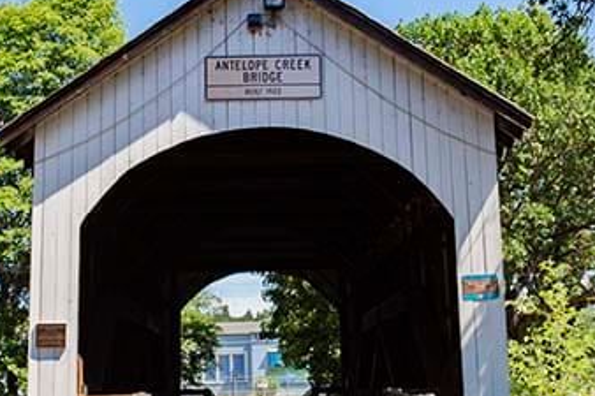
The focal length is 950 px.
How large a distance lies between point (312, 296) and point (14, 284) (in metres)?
8.85

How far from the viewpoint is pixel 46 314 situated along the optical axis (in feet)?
23.6

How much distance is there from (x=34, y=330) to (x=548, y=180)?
35.4 feet

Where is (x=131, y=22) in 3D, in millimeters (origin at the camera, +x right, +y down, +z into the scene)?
(-4065, -4303, 22875)

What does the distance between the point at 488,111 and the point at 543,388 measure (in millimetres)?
2903

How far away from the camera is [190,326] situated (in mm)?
31783

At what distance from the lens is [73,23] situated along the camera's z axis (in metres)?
20.1

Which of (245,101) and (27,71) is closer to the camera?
(245,101)

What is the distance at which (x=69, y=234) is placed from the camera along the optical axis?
24.1 feet

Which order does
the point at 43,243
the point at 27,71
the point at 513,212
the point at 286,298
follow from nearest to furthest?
the point at 43,243 < the point at 513,212 < the point at 27,71 < the point at 286,298

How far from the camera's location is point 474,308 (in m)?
7.28

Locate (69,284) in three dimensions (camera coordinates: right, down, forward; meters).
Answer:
(-1.77, 0.67, 7.25)

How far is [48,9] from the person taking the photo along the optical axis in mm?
19844

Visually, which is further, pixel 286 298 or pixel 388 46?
pixel 286 298

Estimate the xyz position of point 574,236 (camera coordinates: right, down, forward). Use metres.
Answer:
(4.74, 0.66, 16.46)

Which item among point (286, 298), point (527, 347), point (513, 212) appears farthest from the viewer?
point (286, 298)

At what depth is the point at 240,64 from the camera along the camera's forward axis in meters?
7.62

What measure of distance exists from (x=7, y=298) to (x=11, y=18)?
5.99m

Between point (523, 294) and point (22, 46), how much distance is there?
11259 millimetres

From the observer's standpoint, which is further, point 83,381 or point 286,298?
point 286,298

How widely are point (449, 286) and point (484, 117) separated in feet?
4.73

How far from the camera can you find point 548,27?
16.5m

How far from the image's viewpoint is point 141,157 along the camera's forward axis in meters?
7.48
